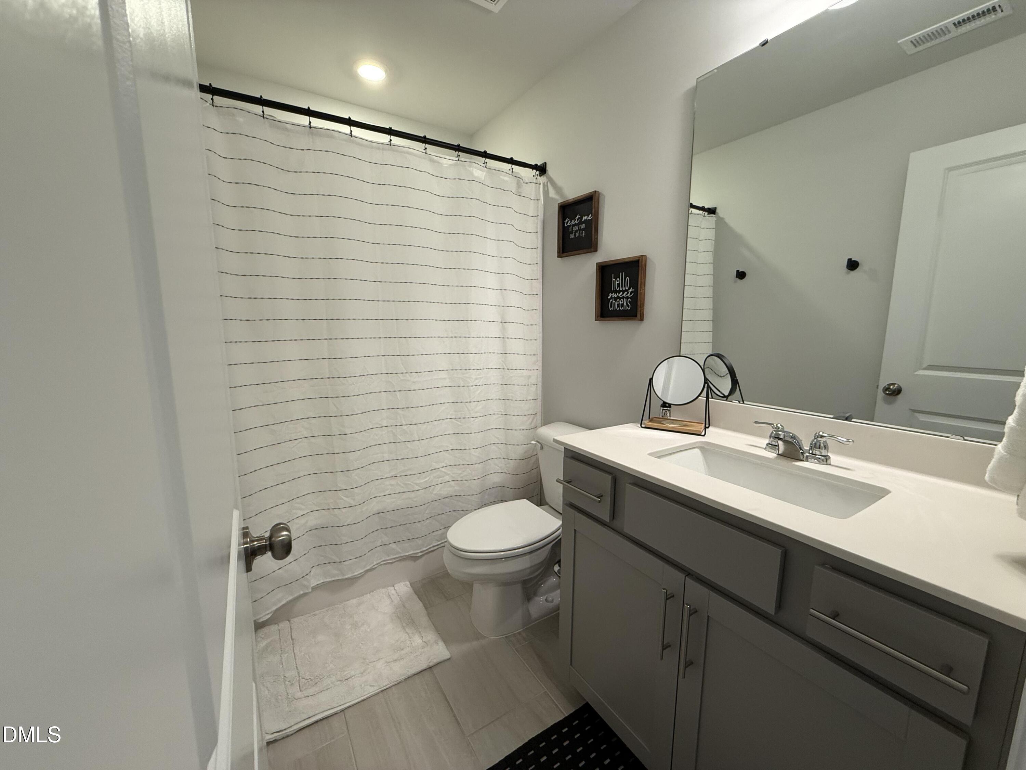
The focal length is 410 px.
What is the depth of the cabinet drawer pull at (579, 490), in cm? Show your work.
Edge pixels: (555, 479), (601, 500)
Physical size ≈ 15.0 cm
Size in pixels = √((601 − 555)² + (500 − 479)²) = 51 px
Distance from the camera = focal length × physical size ÷ size in pixels = 410 × 15.0 ÷ 51 = 120.6 cm
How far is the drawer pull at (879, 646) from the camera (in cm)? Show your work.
Edge pixels: (809, 611), (968, 691)
Physical size ≈ 27.8 cm
Size in pixels = √((968 − 809)² + (691 − 611)²) = 178 px
Distance from the camera = focal length × physical size ÷ size in pixels = 410 × 27.8 ÷ 178 = 64.0 cm
